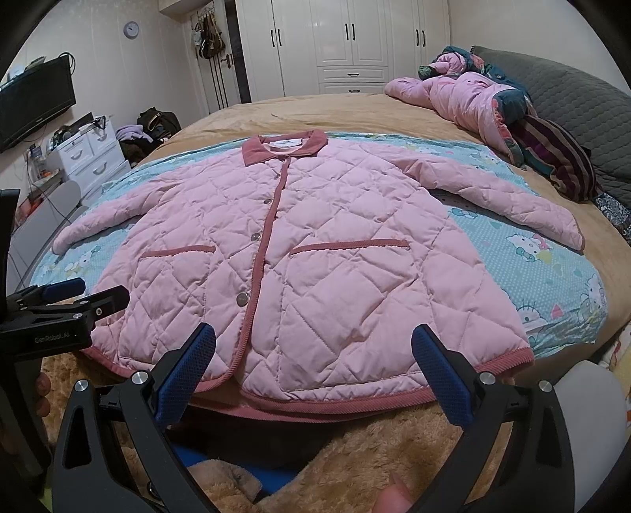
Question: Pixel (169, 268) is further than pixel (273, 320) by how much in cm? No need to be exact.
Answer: 5 cm

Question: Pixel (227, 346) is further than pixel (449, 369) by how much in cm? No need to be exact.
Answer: 15 cm

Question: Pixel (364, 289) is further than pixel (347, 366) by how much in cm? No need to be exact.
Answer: 4 cm

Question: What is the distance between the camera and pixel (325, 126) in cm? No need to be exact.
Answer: 79 cm

